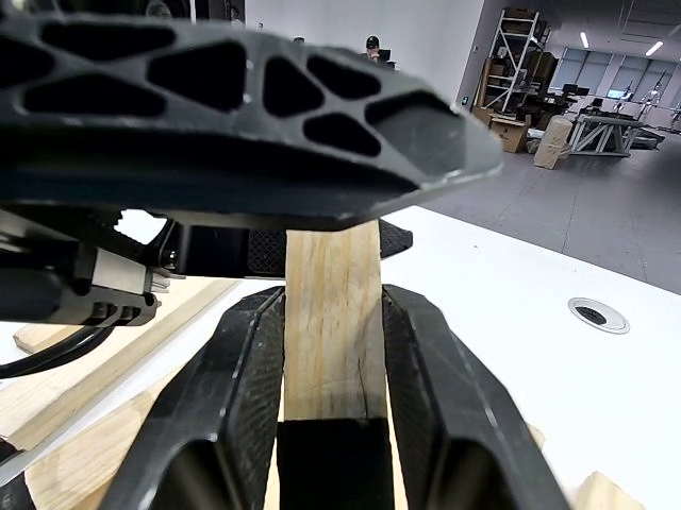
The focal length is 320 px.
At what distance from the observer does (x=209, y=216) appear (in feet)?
0.201

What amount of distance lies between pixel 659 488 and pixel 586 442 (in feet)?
0.140

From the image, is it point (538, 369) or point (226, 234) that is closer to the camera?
point (226, 234)

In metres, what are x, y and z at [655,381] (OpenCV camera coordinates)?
(0.265, 0.088, 0.265)

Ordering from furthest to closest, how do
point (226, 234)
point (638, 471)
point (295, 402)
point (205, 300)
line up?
point (205, 300), point (638, 471), point (226, 234), point (295, 402)

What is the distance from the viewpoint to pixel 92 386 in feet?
0.760

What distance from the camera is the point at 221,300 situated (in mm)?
326

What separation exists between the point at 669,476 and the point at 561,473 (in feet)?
0.244

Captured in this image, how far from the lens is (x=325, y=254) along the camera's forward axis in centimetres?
9.6

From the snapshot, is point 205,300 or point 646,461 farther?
point 205,300

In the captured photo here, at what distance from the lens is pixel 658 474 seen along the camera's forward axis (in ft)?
0.655

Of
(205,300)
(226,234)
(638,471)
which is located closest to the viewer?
(226,234)

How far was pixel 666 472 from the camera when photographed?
0.658 ft

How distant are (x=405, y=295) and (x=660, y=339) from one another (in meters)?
0.372

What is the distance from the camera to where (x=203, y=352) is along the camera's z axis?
68mm

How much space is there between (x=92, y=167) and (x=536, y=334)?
0.347m

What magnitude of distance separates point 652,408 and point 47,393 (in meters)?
0.434

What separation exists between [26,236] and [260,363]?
2.97 inches

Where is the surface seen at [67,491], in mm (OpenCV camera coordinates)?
(-129, 103, 152)

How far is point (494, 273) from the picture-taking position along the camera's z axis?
1.263 feet

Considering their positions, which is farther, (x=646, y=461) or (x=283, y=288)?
(x=646, y=461)

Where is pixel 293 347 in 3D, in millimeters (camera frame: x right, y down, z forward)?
(-12, 20, 89)

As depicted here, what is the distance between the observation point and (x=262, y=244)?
0.130 metres
